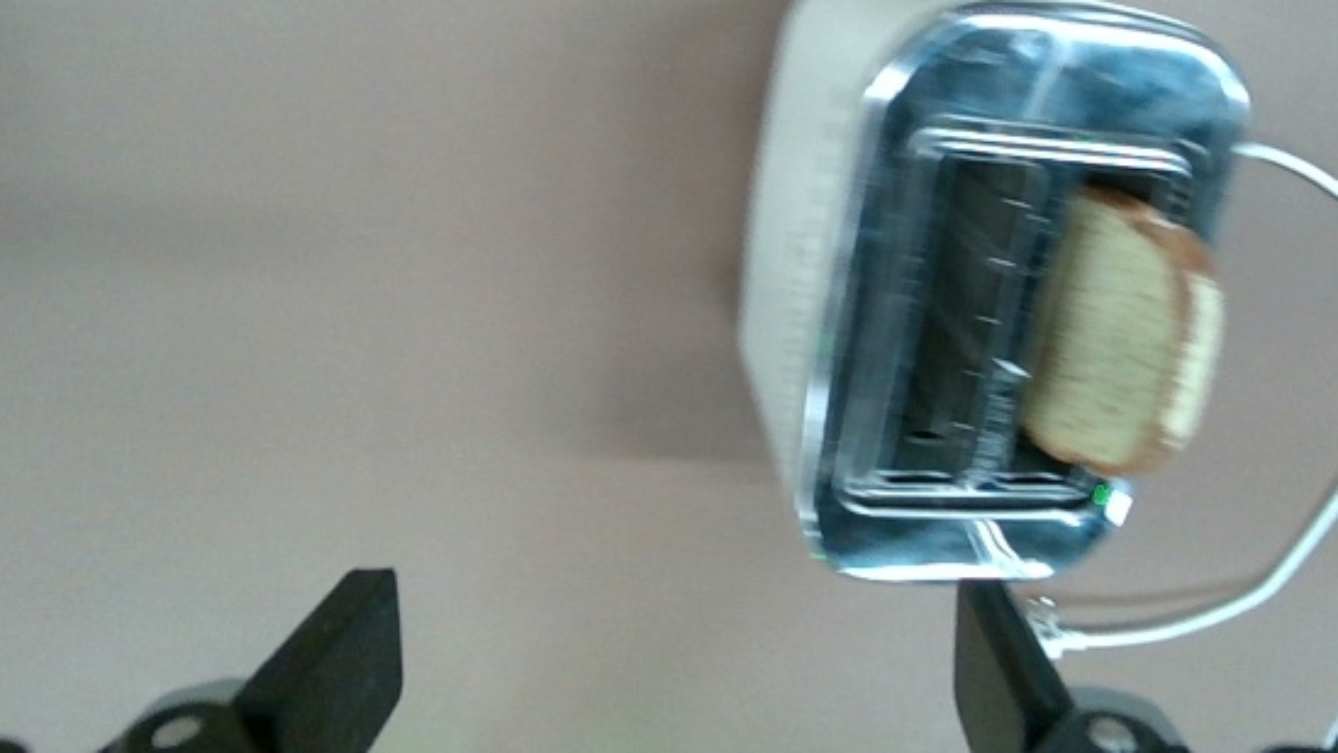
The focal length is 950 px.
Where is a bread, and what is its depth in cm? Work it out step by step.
Pixel: (1129, 322)
Edge pixels: (1092, 468), (1159, 213)
Size in the image = sqrt((1159 - 1092)^2 + (468 - 213)^2) = 264 px
Physical size: about 10.1 cm
Depth = focal length * physical size / size in the image = 950 * 10.1 / 264 = 36.3 cm
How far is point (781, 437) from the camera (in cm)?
41.8
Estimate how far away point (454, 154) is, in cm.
48.7
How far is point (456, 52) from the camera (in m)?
0.469
